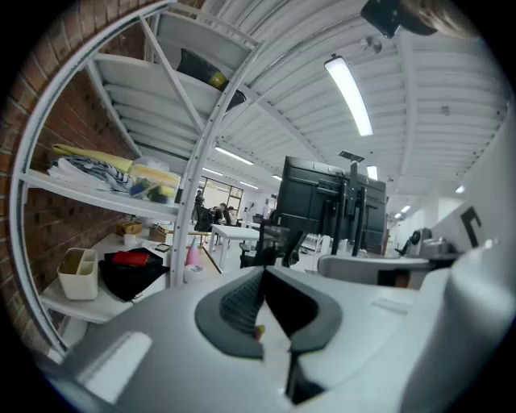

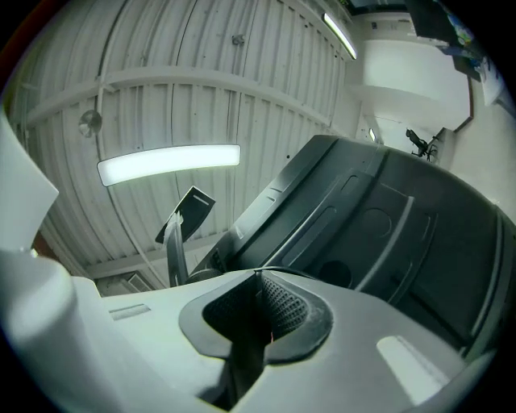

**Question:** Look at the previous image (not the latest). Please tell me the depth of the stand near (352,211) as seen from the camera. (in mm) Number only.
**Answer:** 936

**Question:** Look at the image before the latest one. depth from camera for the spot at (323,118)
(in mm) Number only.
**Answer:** 1690

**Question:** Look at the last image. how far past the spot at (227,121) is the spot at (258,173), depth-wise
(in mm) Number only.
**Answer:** 577

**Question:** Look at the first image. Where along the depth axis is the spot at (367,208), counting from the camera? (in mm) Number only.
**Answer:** 1027

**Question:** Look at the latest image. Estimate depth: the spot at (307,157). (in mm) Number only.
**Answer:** 325

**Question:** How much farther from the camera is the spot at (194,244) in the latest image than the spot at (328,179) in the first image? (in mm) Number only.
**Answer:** 597

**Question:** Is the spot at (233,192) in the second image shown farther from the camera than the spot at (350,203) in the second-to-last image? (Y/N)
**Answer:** Y

